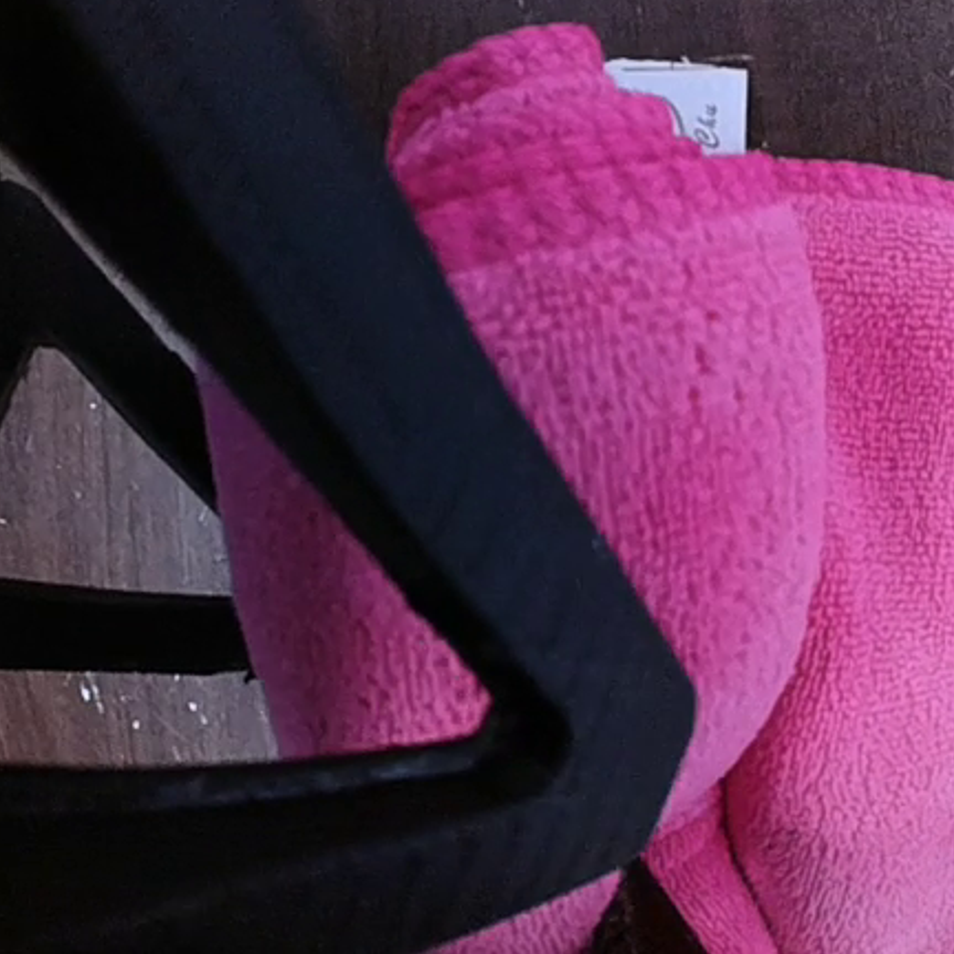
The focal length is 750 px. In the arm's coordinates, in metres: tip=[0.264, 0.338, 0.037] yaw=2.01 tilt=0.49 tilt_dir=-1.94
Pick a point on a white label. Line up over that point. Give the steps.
White label: at (707, 98)
Spot straight below the gripper: (535, 778)
Offset right in the picture ~ 0.029 m
Offset up in the picture ~ 0.104 m
Picture right, in the arm's axes = (cos(yaw), sin(yaw)) = (cos(2.01), sin(2.01)) = (-0.425, 0.905)
Picture up, in the arm's axes = (-sin(yaw), cos(yaw)) = (-0.905, -0.425)
Move = offset right * picture right + offset up * picture up = 0.029 * (-0.425, 0.905) + 0.104 * (-0.905, -0.425) = (-0.106, -0.018) m
New position = tip + move = (0.264, 0.338) + (-0.106, -0.018) = (0.158, 0.320) m
Distance to move = sqrt((-0.106)**2 + (-0.018)**2) = 0.108 m
Lined up before moving (within 0.02 m)? 0.108 >= 0.02, so no
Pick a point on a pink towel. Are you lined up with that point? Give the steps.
Pink towel: at (751, 343)
Spot straight below the gripper: (535, 778)
Offset right in the picture ~ 0.032 m
Offset up in the picture ~ 0.066 m
Picture right, in the arm's axes = (cos(yaw), sin(yaw)) = (cos(2.01), sin(2.01)) = (-0.425, 0.905)
Picture up, in the arm's axes = (-sin(yaw), cos(yaw)) = (-0.905, -0.425)
Move = offset right * picture right + offset up * picture up = 0.032 * (-0.425, 0.905) + 0.066 * (-0.905, -0.425) = (-0.073, 0.001) m
New position = tip + move = (0.264, 0.338) + (-0.073, 0.001) = (0.191, 0.339) m
Distance to move = sqrt((-0.073)**2 + 0.001**2) = 0.073 m
Lined up (within 0.02 m)? 0.073 >= 0.02, so no
